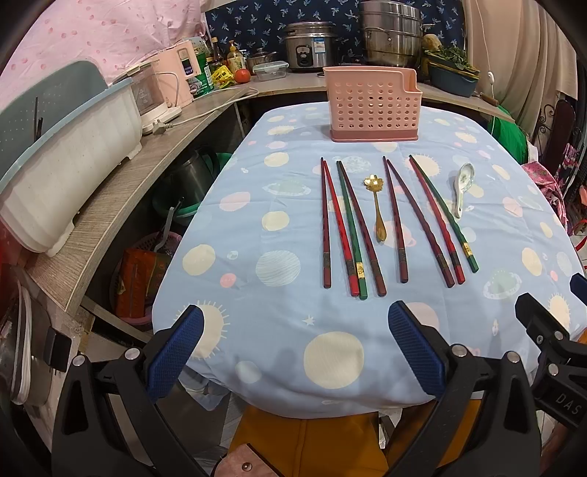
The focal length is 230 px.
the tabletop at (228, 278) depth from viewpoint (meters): 0.24
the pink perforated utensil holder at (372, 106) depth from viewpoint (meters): 0.34
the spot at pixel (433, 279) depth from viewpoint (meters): 0.20
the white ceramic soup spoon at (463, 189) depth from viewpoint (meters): 0.27
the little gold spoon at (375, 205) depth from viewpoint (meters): 0.28
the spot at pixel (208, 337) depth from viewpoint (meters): 0.20
